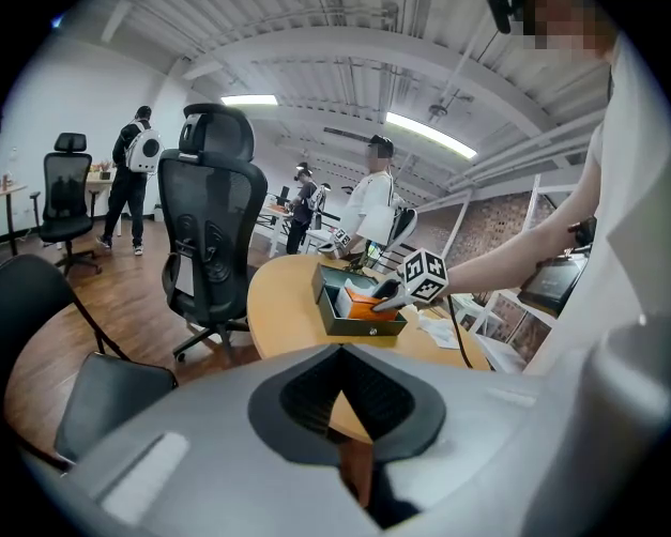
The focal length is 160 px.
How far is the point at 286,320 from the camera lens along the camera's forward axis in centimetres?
38.0

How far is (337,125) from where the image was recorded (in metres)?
2.733

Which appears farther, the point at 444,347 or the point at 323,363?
the point at 444,347

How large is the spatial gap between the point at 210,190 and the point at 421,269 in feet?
2.038

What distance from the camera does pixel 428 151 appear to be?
2.486 m

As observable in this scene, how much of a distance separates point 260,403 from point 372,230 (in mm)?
723

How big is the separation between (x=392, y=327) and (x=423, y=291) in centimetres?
17.4

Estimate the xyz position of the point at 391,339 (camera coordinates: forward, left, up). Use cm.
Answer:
(43.0, -15.9, -20.5)

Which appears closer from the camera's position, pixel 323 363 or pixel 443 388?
pixel 443 388

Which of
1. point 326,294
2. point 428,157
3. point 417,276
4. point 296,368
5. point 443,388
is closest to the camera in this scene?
point 443,388

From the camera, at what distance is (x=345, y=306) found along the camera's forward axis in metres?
0.412

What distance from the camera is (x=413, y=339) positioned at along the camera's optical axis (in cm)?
45.9

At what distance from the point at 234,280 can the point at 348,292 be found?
0.448 m

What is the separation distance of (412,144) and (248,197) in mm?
3561

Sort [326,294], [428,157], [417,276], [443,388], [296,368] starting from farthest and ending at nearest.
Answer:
[428,157] > [326,294] > [417,276] > [296,368] > [443,388]

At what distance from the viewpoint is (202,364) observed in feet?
2.402

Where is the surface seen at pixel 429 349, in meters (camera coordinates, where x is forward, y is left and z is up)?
(0.430, -0.291, -0.252)

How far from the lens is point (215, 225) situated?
472 millimetres

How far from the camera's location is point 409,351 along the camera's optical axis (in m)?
0.400

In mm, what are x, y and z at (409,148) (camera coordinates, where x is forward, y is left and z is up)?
(2630, -1488, 2430)

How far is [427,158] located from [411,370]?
3903mm

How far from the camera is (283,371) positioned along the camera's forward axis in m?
0.069

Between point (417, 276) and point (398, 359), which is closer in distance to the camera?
point (398, 359)
